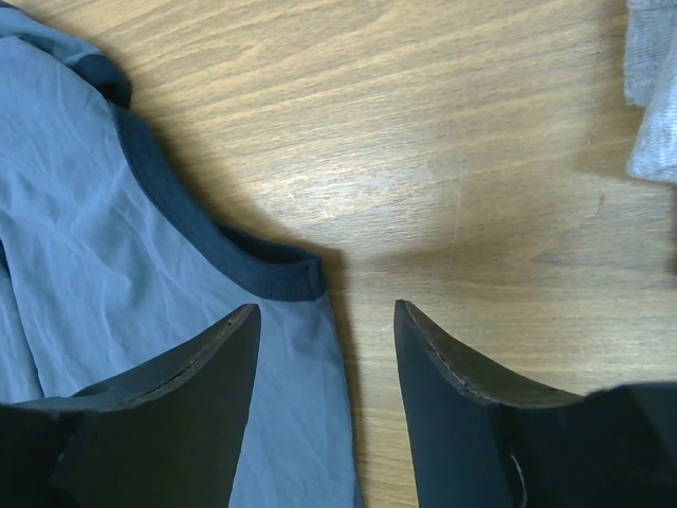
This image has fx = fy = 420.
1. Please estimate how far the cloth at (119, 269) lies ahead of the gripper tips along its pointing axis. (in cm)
7.1 cm
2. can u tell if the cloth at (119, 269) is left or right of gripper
Left
